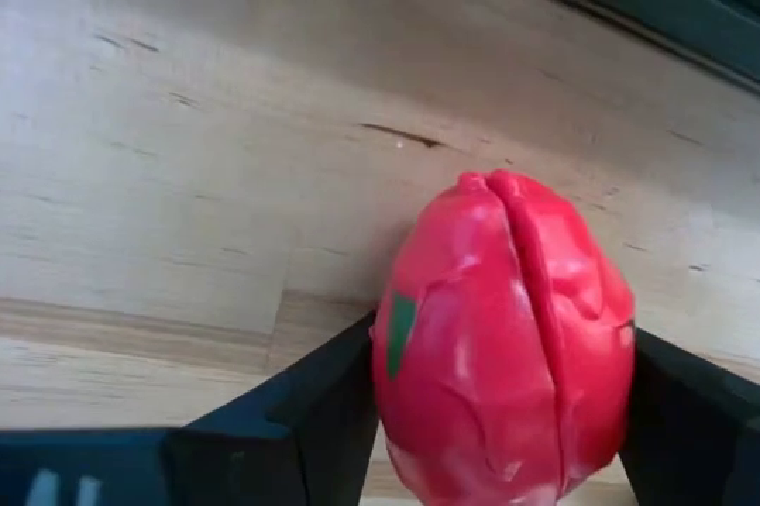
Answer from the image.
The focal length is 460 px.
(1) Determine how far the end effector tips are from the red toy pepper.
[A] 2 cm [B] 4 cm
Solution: [B] 4 cm
